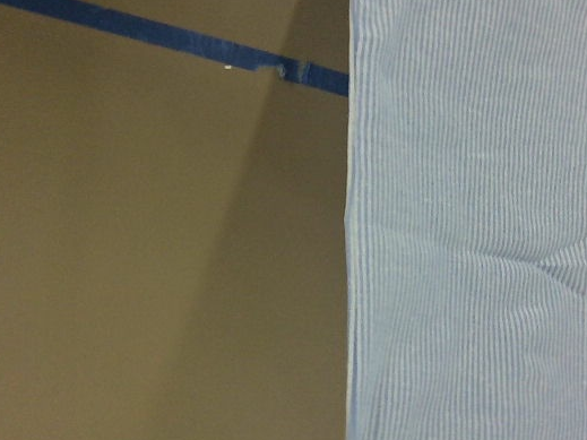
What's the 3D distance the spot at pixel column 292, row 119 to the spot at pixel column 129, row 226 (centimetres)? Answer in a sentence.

The estimated distance from the spot at pixel column 129, row 226 to the spot at pixel column 292, row 119 is 9.0cm.

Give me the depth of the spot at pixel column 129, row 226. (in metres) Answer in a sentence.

The estimated depth of the spot at pixel column 129, row 226 from the camera is 0.247m.

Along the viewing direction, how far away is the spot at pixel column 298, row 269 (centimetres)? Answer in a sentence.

The camera sees the spot at pixel column 298, row 269 at a depth of 25.6cm.

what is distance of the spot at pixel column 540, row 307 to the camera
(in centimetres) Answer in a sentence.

The spot at pixel column 540, row 307 is at a depth of 23.4cm.

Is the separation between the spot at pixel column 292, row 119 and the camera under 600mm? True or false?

True

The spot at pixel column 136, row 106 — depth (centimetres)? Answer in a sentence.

The z-distance from the camera to the spot at pixel column 136, row 106 is 23.7cm.

